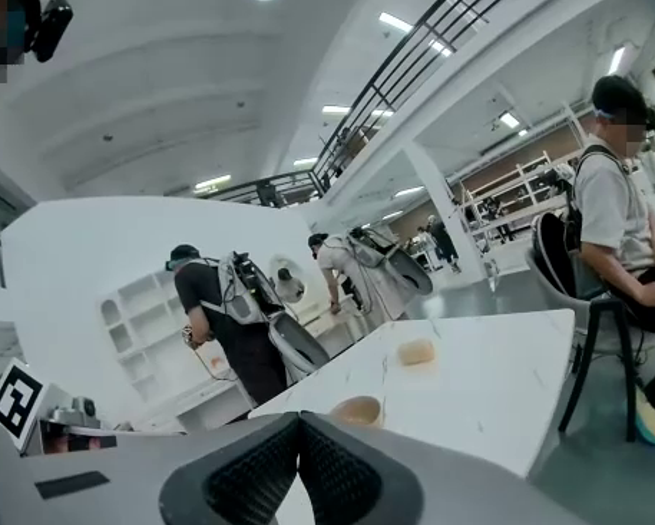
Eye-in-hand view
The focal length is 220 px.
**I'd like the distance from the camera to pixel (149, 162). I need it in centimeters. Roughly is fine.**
416 centimeters from the camera.

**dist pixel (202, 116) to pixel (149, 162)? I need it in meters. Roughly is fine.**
The distance is about 1.72 meters.

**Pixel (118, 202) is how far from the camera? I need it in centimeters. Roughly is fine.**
It's roughly 174 centimeters from the lens.

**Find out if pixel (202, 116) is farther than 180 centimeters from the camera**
yep

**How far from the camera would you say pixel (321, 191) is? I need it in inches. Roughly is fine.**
Close to 205 inches.

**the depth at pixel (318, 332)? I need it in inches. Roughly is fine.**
That's 80 inches.

